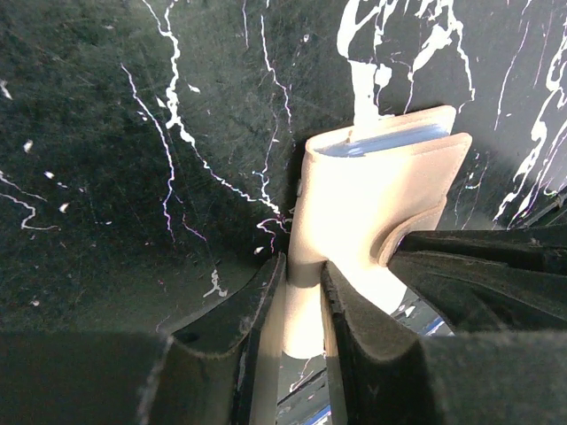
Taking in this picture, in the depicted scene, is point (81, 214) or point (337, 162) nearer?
point (81, 214)

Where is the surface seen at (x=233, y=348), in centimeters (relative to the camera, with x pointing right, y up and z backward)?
(-0.8, -2.2, -6.3)

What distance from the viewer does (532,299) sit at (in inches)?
4.24

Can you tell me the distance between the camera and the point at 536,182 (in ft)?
0.918

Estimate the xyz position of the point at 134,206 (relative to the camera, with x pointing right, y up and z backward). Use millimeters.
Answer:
(-39, 1, -102)

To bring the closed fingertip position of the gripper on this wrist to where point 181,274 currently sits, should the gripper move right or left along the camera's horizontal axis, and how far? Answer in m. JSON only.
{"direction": "left", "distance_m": 0.040}

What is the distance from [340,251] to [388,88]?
6.2cm

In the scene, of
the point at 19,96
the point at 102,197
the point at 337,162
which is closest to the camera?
the point at 19,96

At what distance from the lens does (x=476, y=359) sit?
0.102 feet

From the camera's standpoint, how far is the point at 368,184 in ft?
0.432

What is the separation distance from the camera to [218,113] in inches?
3.94

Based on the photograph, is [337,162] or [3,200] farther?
[337,162]

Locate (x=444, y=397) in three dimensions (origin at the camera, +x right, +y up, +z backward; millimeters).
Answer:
(13, -15, -30)

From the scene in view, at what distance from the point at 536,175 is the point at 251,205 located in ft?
0.810

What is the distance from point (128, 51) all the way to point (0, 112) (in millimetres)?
26

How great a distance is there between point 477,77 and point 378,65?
2.45 inches

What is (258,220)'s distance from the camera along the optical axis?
131 mm

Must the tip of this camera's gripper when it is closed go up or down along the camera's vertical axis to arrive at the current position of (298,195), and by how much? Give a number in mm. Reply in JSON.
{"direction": "up", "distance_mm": 25}

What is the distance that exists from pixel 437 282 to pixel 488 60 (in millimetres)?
95

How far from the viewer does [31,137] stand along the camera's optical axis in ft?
0.262

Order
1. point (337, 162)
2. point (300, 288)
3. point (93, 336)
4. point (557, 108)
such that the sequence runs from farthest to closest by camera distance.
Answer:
point (557, 108) → point (300, 288) → point (337, 162) → point (93, 336)

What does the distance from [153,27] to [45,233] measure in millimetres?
53

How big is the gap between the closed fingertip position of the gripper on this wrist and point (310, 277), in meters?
0.007

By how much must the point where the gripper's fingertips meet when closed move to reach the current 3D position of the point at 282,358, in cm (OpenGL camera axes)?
(-0.7, -5.7, -5.0)

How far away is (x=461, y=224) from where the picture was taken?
237 millimetres

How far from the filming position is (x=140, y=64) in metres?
0.083
